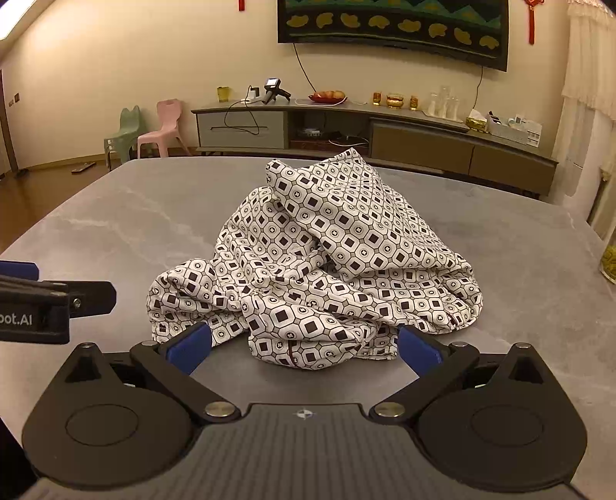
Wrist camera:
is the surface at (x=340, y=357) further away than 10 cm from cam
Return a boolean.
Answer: True
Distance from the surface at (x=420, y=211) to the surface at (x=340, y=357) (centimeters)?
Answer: Roughly 30.4 cm
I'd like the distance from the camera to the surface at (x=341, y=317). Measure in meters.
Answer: Roughly 0.195 m
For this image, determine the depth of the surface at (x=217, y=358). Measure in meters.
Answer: Roughly 0.211 m
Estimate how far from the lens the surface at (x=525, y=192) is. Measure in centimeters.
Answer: Roughly 136.6 cm
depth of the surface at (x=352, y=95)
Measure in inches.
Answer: Roughly 64.2 in
